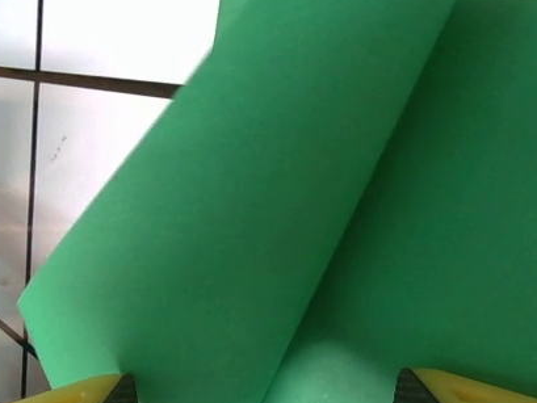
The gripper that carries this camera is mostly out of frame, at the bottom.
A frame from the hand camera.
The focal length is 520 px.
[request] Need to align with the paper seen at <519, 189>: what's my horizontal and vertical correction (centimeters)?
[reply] 3.9 centimetres right and 3.9 centimetres up
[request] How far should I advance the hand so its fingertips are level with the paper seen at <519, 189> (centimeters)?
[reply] 0.6 centimetres
